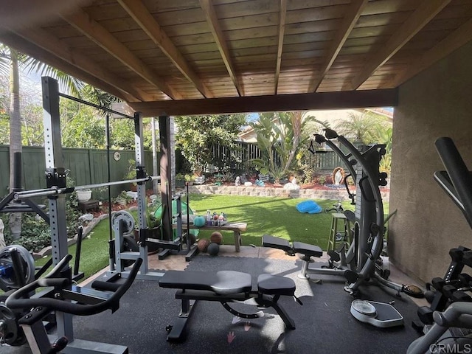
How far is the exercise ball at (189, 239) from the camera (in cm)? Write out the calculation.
Edge pixels: (188, 232), (188, 246)
Real span ≈ 23.9 cm
Span in pixels = 246 - 232 = 14 px
Focal length ≈ 240 px
Depth = focal length * real span / span in pixels = 240 * 23.9 / 14 = 409.7 cm
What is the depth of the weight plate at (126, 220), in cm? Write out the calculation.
Edge pixels: (124, 210), (124, 234)
Real span ≈ 31.5 cm
Span in pixels = 234 - 210 = 24 px
Depth = focal length * real span / span in pixels = 240 * 31.5 / 24 = 315.0 cm
